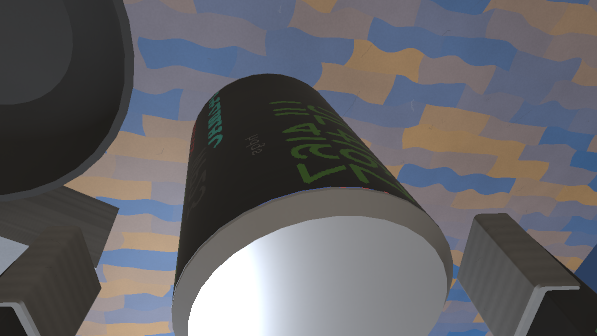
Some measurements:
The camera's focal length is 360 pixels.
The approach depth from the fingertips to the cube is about 4.3 cm.
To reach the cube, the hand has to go left.
